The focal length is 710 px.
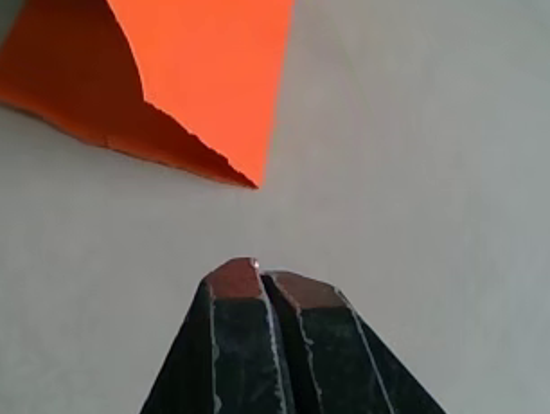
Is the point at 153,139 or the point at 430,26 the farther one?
the point at 430,26

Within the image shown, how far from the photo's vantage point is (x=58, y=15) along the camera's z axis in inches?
7.55

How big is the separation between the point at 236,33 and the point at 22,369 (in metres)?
0.11

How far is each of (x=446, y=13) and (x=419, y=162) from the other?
0.205 feet

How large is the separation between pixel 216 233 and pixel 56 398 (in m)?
0.05

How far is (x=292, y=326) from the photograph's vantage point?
7.7 centimetres

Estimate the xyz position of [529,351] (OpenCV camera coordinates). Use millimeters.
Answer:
(61, 35, 176)

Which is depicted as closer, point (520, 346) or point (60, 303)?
point (60, 303)

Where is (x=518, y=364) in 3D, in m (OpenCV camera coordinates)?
(0.058, 0.038, 0.173)

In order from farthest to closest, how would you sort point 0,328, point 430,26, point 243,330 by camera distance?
point 430,26
point 0,328
point 243,330

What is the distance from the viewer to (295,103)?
198mm

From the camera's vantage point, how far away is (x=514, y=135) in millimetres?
211

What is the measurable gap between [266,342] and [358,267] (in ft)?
0.35

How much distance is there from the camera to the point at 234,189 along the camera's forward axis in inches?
7.05

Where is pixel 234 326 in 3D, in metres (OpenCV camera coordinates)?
(-0.004, 0.013, 0.074)

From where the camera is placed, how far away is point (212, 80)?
0.607 feet

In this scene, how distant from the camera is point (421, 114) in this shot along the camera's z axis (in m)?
0.21

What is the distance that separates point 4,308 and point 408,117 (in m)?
0.12

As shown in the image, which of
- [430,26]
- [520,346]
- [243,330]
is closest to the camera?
[243,330]

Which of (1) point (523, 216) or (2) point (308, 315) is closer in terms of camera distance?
(2) point (308, 315)

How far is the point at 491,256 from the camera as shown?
18.8 cm

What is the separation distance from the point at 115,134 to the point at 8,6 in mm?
51

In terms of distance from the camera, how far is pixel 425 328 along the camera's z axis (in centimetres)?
17.3
